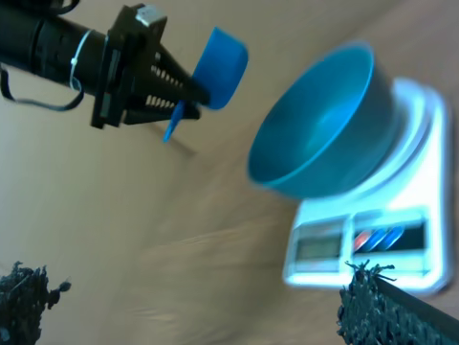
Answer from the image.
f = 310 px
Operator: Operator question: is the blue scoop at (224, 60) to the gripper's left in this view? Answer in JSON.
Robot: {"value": false}
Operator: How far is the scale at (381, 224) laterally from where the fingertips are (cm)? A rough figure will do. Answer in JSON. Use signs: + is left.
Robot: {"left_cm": -15}
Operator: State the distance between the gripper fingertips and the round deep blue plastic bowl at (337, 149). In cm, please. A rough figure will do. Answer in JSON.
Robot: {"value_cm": 20}
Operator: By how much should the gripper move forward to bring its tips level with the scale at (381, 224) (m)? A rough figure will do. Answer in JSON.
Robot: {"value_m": 0.15}
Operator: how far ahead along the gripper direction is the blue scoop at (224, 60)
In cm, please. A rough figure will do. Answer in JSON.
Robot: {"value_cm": 27}
